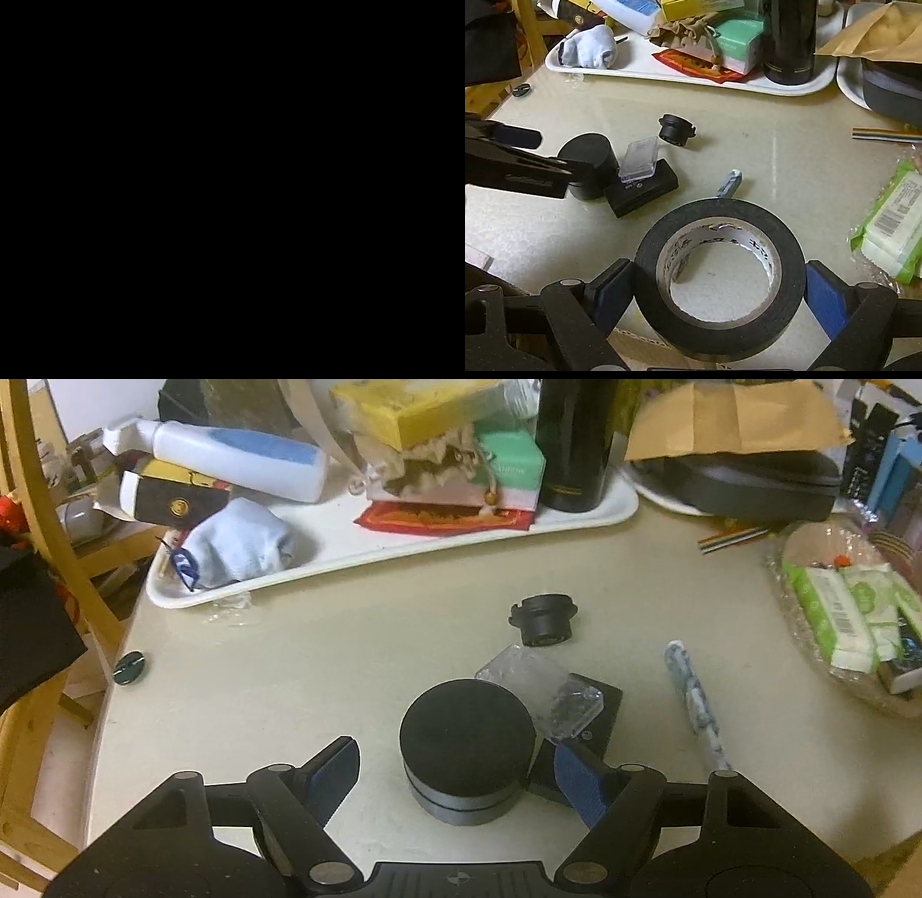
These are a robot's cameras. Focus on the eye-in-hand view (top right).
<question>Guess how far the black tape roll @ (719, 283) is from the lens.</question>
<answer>The depth is 29.7 cm.</answer>
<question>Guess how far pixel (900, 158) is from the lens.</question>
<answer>The depth is 34.6 cm.</answer>
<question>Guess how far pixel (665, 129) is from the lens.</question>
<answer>The depth is 38.2 cm.</answer>
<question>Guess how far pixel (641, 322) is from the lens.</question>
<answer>The depth is 28.4 cm.</answer>
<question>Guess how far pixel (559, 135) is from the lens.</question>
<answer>The depth is 44.4 cm.</answer>
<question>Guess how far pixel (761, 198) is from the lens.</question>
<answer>The depth is 34.3 cm.</answer>
